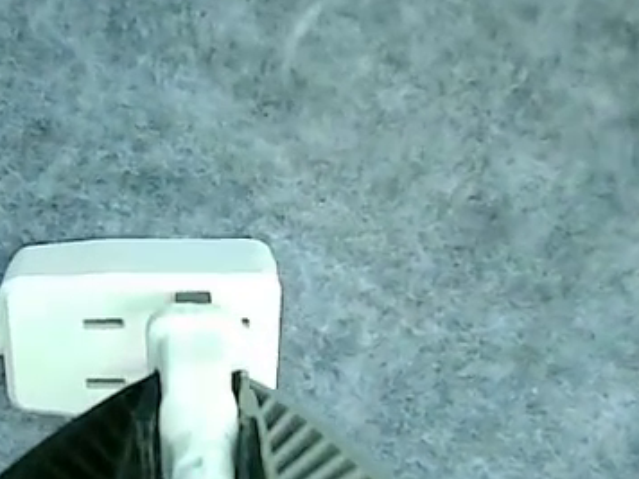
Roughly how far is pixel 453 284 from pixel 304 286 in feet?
0.098

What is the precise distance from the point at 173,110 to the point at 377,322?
0.059 m

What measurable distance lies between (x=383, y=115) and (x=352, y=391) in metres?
0.058

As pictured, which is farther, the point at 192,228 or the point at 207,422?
the point at 192,228

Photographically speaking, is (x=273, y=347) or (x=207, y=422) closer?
(x=207, y=422)

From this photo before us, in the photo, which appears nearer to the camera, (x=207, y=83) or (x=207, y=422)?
(x=207, y=422)

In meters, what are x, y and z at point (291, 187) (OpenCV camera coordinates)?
(-0.005, -0.010, 0.154)

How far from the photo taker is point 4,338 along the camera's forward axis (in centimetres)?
13.8

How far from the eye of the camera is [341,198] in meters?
0.156

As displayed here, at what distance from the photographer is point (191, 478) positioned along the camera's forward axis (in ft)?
0.372

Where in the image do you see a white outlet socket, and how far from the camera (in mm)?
(140, 316), 136 mm

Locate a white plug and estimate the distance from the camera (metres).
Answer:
(191, 377), 0.122 metres

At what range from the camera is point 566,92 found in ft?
0.513

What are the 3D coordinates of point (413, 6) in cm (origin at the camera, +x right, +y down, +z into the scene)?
(1.6, -4.0, 14.6)

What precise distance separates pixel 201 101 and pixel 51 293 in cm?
4.3

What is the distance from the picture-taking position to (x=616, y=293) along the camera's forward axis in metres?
0.172

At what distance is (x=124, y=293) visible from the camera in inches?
5.29

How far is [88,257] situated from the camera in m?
0.140

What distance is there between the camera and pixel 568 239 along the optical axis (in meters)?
0.167
